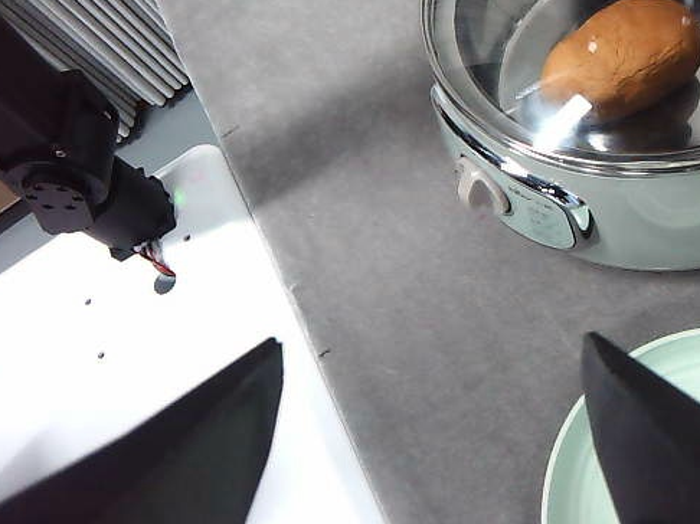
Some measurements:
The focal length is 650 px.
Please check if the potato's width goes beyond 50 mm. Format: JSON
Answer: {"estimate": true}
The potato or the tabletop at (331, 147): which one is nearer the camera? Format: JSON
Answer: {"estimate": "potato"}
